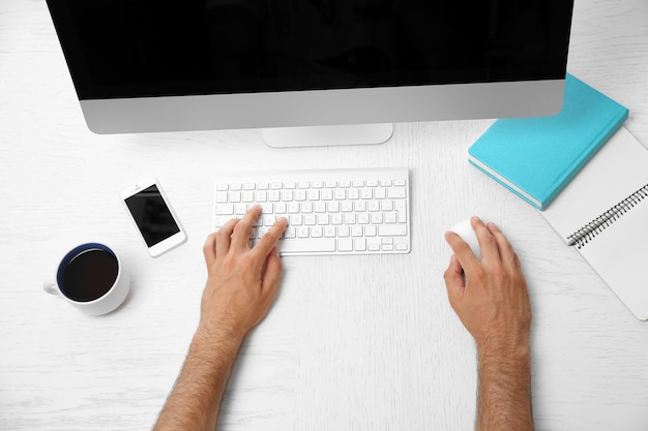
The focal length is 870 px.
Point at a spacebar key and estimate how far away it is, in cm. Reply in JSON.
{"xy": [306, 245], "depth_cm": 124.8}
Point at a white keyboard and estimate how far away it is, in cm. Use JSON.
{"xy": [324, 208], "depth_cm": 126.1}
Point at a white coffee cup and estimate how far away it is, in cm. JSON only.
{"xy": [91, 279], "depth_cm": 121.6}
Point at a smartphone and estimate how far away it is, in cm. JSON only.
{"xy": [153, 216], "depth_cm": 128.2}
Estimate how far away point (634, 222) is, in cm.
120.4
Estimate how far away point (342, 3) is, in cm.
109.9
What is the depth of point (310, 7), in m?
1.11
